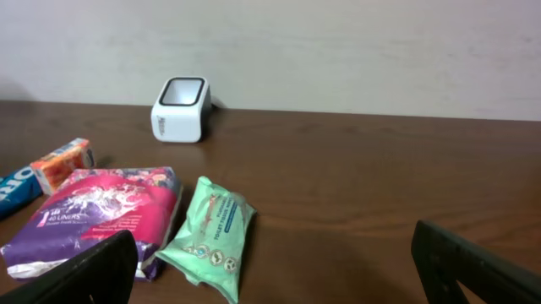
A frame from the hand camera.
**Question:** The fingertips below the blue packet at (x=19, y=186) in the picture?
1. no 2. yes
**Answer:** 2

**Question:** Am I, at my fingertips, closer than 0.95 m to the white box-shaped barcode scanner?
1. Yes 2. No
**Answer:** 1

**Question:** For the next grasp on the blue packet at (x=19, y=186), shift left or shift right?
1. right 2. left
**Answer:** 2

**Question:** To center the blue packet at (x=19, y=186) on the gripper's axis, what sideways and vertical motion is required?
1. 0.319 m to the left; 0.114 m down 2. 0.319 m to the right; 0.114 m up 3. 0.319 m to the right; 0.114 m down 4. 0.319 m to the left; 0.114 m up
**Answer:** 1

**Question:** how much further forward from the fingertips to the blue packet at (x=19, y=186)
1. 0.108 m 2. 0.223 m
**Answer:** 2

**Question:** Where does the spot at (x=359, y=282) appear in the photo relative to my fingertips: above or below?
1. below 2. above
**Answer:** 1

